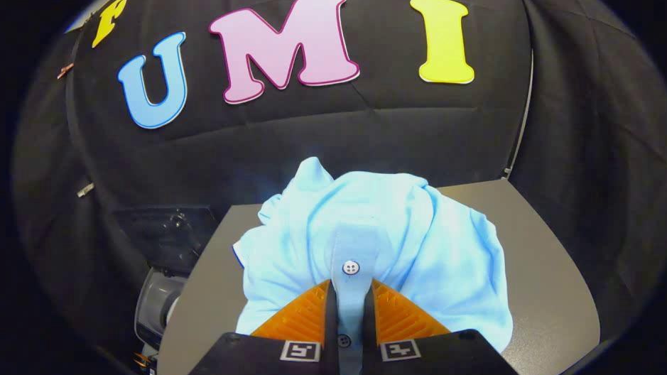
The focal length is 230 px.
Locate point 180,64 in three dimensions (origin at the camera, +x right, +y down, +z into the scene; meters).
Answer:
(-0.452, -0.396, 0.462)

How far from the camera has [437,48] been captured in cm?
43.7

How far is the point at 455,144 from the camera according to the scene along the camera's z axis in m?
0.595

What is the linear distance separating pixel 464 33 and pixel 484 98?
0.222m

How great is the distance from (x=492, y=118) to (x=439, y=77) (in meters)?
0.220

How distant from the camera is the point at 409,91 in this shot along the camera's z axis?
51.6cm

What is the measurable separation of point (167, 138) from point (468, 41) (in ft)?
3.034

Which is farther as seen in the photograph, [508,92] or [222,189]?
[222,189]

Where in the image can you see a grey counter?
(546, 288)

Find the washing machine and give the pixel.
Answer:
(160, 299)

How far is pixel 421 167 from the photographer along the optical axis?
2.116 feet

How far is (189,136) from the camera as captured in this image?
591 millimetres

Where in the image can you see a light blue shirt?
[418, 238]

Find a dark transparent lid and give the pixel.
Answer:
(165,231)

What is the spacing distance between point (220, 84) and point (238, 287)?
57.6 cm

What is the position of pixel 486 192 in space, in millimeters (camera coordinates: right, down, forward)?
(181, 8, 233)

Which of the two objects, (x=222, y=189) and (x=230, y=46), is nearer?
(x=230, y=46)

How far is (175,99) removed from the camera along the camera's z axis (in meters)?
0.521

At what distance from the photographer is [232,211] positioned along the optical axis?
0.293 m

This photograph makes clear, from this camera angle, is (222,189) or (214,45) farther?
(222,189)

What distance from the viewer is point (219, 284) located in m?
0.185
